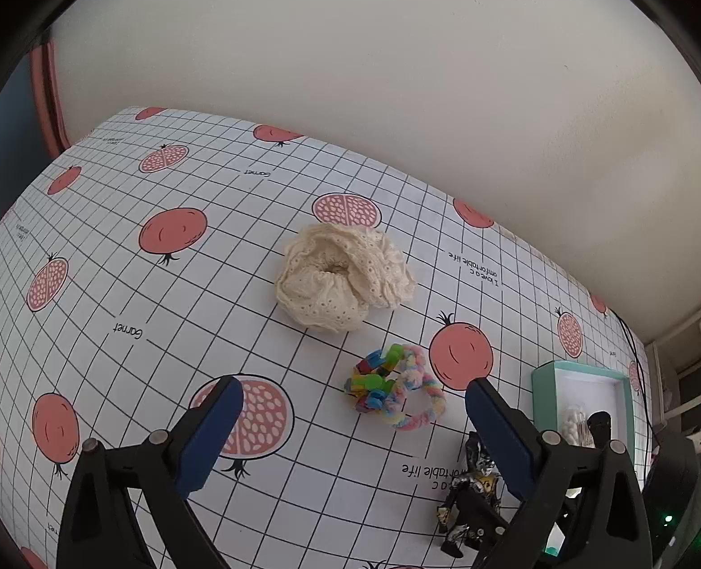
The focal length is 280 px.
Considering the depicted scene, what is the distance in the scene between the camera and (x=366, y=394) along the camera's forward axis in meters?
0.157

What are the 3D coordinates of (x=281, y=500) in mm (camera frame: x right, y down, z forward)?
(-44, 135, 130)

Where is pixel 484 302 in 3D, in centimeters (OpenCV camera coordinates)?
(13.5, 1.6, 25.4)

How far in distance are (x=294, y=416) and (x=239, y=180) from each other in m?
0.240

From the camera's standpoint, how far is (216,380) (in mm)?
162

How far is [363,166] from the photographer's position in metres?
0.322

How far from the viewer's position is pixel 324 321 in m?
0.175

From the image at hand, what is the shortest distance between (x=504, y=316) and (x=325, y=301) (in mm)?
192

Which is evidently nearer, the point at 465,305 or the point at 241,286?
the point at 241,286

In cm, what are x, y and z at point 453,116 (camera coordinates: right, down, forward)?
(13.4, -22.3, 29.5)

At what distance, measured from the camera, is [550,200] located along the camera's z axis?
321mm

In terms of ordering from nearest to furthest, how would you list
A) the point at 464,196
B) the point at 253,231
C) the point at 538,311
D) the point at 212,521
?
the point at 212,521, the point at 253,231, the point at 538,311, the point at 464,196

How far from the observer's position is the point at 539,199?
32.9 centimetres

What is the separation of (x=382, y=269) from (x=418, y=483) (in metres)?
0.154

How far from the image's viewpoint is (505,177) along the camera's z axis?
32.9 centimetres

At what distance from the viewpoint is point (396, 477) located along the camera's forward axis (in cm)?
15.3

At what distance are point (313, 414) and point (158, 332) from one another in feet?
0.425

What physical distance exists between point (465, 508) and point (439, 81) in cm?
42.9

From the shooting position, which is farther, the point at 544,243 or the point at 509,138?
the point at 544,243

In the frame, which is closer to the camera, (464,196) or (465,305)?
(465,305)

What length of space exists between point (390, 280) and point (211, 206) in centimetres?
18.7

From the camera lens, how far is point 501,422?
74 mm

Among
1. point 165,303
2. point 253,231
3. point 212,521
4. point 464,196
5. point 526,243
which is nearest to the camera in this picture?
point 212,521
